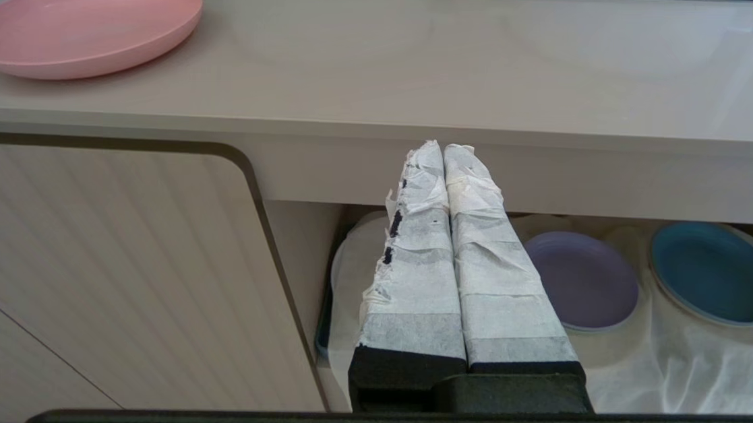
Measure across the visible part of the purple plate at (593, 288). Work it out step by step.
Actual size: about 17.3 cm
Endpoints: (566, 231), (611, 325)
Apparent size = sqrt((611 - 566)^2 + (325 - 231)^2) = 104 px
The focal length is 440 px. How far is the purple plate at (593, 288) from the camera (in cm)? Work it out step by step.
Depth = focal length * actual size / apparent size = 440 * 17.3 / 104 = 73.2 cm
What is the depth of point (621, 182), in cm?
37.2
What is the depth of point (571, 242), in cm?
76.5
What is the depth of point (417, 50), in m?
0.420
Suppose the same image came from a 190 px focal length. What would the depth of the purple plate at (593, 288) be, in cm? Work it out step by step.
Depth = focal length * actual size / apparent size = 190 * 17.3 / 104 = 31.6 cm
